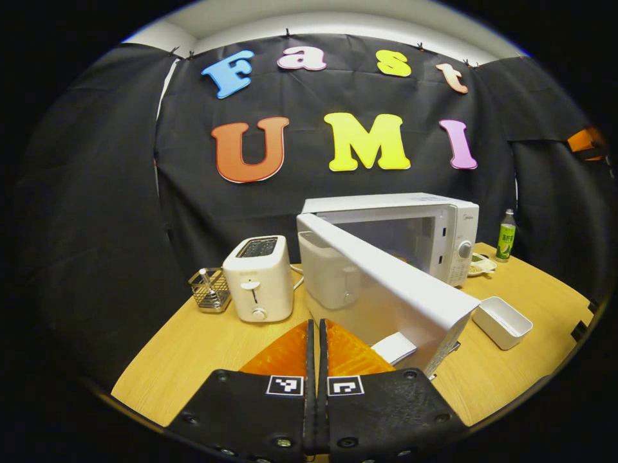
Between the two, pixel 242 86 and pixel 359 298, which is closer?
pixel 359 298

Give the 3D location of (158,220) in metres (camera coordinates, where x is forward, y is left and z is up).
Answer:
(0.627, 0.571, 0.048)

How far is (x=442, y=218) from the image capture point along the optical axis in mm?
388

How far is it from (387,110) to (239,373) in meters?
0.982

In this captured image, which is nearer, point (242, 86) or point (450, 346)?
point (450, 346)

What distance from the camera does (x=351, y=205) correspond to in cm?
40.3

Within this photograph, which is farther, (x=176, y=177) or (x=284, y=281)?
(x=176, y=177)

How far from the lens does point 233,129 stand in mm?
669

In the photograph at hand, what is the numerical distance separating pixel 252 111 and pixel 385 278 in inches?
32.88

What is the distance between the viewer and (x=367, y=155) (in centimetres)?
73.7

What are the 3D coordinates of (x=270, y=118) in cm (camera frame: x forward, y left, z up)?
(67.9, 15.6, 50.1)

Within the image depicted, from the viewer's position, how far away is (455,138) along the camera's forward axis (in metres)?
0.682

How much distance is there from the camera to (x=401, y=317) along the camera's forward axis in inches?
4.39

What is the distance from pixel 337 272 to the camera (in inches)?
8.39

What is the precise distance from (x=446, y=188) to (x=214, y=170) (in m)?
0.969

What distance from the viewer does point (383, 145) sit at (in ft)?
2.390

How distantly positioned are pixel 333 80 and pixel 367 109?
21.8cm

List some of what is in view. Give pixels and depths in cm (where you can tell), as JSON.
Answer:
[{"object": "white toaster", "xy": [257, 278], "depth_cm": 36.3}, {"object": "white microwave", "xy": [449, 221], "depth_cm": 38.4}, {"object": "white tray", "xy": [501, 321]}, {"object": "wire basket", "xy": [209, 291]}]
